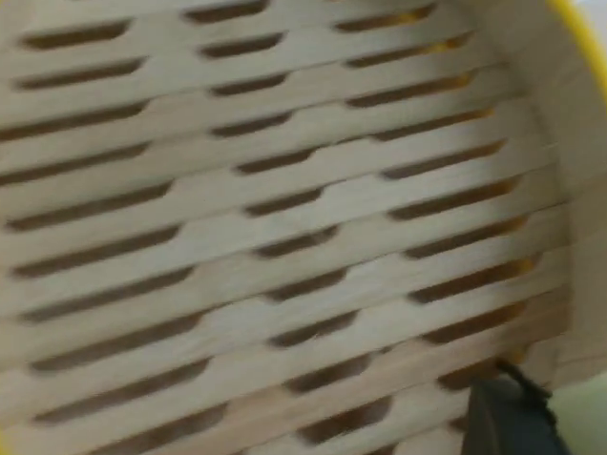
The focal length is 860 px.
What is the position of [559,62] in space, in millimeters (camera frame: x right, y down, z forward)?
(89, -58, 307)

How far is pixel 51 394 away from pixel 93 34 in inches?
4.69

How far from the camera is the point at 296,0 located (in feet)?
1.004

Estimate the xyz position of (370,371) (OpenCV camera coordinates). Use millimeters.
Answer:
(21, 45, 272)

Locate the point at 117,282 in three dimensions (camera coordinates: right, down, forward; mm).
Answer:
(-56, 17, 258)

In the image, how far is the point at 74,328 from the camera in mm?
248

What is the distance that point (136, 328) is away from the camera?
0.839ft

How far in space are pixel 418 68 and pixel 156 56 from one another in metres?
0.094

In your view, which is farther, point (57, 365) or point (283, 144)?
point (283, 144)

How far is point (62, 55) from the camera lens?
0.887 feet

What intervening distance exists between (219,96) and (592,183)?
0.430 feet

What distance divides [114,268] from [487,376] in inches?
5.13

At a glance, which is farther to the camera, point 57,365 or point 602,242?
point 602,242

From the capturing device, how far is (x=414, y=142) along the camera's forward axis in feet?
0.986

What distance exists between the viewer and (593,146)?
0.302 meters

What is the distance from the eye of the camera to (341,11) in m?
0.309

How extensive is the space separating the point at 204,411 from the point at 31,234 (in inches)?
2.90

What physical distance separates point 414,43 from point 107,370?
0.523 feet

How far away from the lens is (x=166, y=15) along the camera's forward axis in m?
0.291

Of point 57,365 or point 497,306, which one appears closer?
point 57,365

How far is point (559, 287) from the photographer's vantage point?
29.9cm
